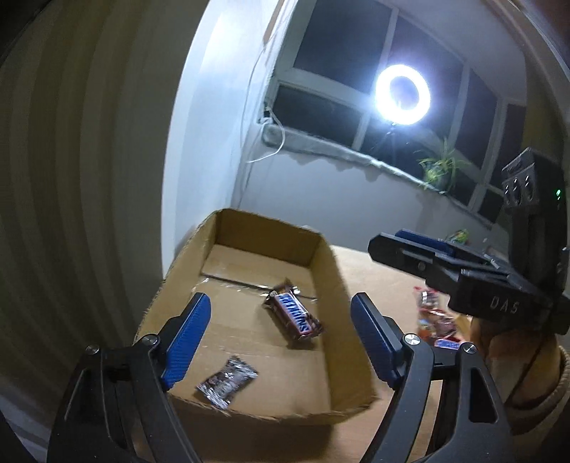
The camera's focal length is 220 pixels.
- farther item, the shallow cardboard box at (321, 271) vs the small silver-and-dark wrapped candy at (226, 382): shallow cardboard box
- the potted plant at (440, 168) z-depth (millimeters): 772
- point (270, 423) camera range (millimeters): 95
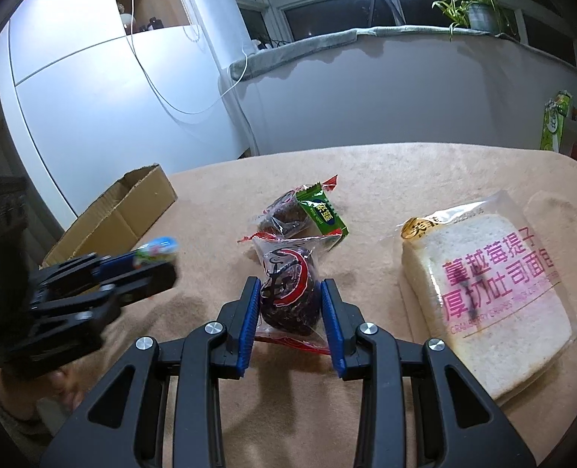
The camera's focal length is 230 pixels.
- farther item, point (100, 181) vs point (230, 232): point (100, 181)
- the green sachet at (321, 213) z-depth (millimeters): 175
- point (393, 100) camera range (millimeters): 543
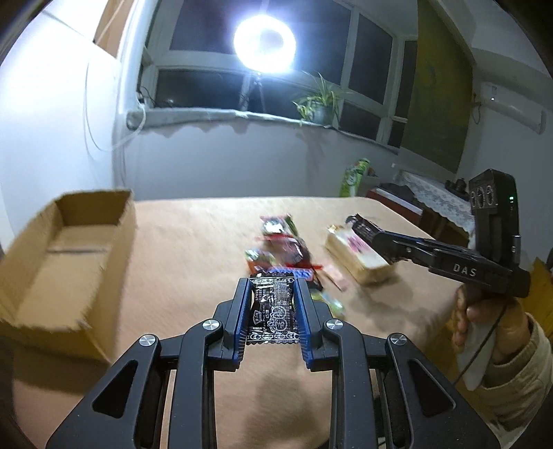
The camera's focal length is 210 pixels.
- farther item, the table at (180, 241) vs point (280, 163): point (280, 163)
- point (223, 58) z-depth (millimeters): 1137
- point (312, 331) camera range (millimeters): 79
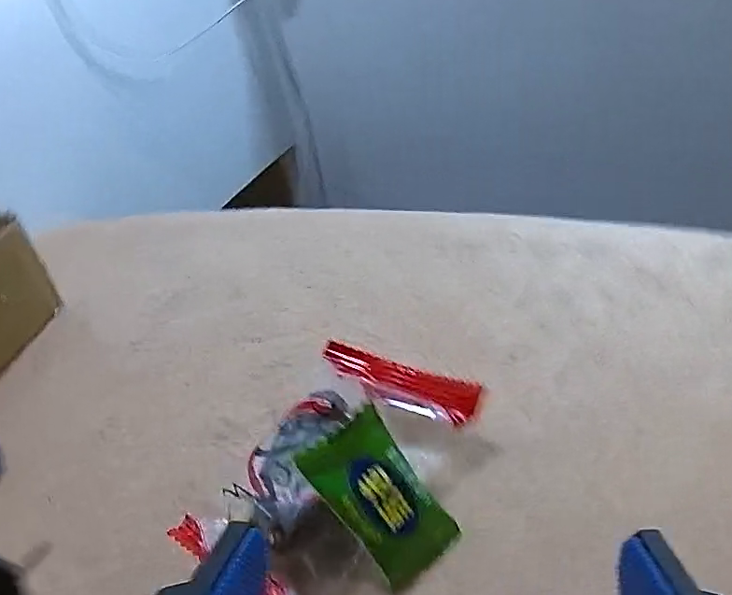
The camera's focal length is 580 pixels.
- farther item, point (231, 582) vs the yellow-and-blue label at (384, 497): yellow-and-blue label at (384, 497)
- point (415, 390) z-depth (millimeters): 172
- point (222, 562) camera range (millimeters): 98
